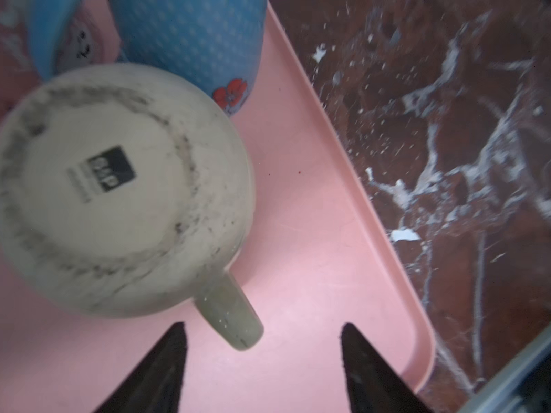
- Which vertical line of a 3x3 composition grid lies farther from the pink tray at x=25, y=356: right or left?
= right
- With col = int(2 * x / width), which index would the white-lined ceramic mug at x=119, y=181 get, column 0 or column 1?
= column 0
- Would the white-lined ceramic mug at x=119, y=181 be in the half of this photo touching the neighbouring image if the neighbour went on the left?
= yes
